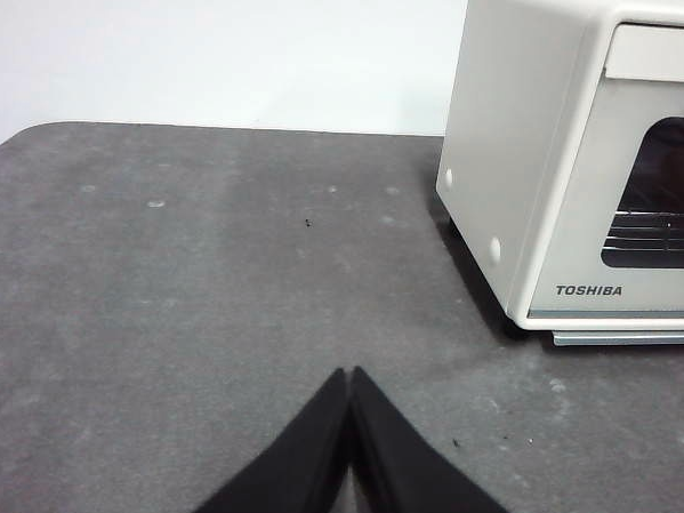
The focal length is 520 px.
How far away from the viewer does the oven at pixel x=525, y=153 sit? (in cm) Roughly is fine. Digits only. 30
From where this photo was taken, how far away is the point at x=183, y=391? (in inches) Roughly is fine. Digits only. 12
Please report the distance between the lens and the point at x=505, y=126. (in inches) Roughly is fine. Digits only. 13
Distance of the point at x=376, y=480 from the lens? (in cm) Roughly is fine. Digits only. 8
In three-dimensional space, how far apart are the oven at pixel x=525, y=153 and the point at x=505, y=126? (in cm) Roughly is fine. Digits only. 4
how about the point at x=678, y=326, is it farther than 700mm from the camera No.
